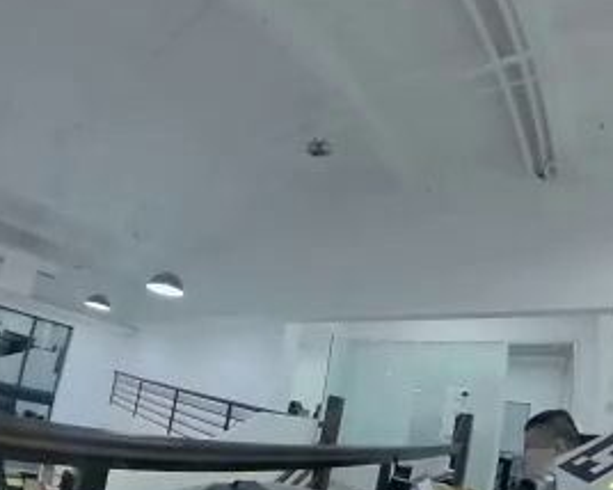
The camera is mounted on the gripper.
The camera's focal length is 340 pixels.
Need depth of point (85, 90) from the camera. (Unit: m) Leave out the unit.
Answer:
2.718
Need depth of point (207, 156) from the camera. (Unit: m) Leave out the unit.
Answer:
3.569
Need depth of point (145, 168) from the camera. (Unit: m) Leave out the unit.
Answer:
3.704
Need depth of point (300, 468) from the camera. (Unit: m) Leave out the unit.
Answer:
0.970
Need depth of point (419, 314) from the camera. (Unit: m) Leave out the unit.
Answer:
3.323
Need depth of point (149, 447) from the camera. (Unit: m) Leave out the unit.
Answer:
0.591
